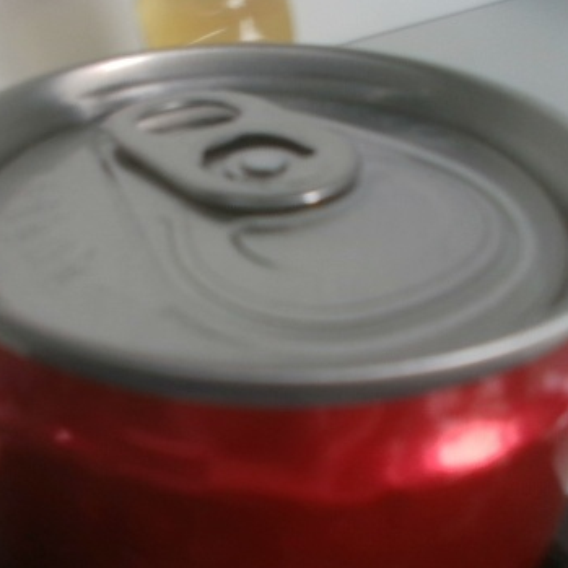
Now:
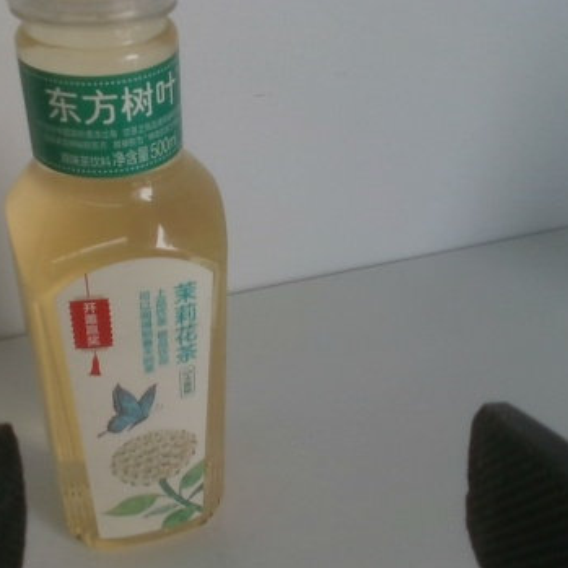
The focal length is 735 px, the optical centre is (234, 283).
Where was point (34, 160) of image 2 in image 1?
out of view
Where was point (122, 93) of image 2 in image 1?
out of view
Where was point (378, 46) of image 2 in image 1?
out of view
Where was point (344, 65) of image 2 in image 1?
out of view
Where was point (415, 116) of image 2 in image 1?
out of view
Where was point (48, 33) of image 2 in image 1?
out of view
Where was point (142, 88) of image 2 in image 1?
out of view
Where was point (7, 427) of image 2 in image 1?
on the gripper
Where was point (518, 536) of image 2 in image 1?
on the gripper
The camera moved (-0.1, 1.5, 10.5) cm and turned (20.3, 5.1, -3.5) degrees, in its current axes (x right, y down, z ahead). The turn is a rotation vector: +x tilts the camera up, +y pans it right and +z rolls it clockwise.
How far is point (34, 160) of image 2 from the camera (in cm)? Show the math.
Match in image 1: out of view, so can't triangulate
Depth by eye ≈ 19.4 cm
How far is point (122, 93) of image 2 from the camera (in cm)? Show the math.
Match in image 1: out of view, so can't triangulate
Depth by eye ≈ 17.1 cm
